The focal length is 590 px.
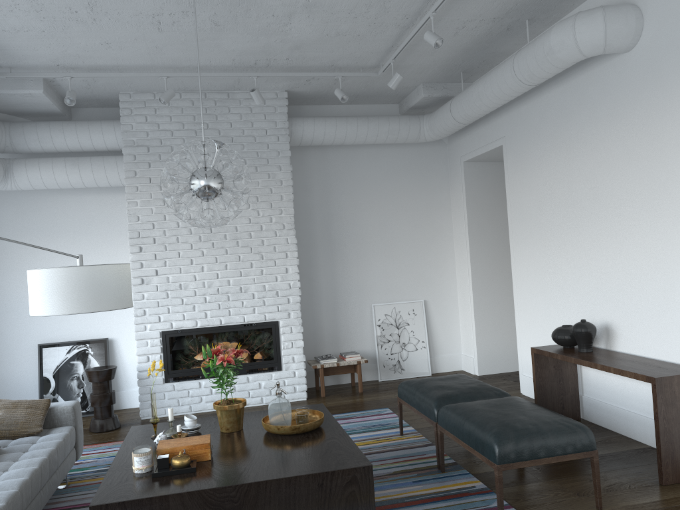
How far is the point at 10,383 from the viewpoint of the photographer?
6.05 m

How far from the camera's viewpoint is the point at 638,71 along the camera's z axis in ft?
12.9

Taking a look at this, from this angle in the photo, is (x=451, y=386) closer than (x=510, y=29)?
Yes

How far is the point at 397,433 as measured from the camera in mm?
4670

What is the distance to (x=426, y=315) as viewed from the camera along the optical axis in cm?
701

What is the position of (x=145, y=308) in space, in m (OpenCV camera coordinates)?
(-1.92, 0.53, 5.79)

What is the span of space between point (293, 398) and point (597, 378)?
2.93 metres

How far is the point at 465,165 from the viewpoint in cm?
673

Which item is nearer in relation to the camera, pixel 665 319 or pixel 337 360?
pixel 665 319

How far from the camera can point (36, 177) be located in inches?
225

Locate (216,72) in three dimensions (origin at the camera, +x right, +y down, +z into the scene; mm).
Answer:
(-1105, -1636, 5284)

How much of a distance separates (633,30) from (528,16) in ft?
3.19

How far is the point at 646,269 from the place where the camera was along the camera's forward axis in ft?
13.0

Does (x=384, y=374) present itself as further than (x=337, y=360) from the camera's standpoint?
Yes

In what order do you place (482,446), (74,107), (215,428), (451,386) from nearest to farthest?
(482,446), (215,428), (451,386), (74,107)

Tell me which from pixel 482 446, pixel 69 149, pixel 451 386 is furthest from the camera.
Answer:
pixel 69 149

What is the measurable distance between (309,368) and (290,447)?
347 centimetres

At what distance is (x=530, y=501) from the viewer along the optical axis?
10.8 ft

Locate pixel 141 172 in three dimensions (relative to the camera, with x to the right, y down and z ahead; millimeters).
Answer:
(-1960, -815, 5804)

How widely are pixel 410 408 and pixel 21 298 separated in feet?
13.9

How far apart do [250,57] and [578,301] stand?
3425mm

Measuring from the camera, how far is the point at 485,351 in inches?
265

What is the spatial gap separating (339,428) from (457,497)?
0.78 metres
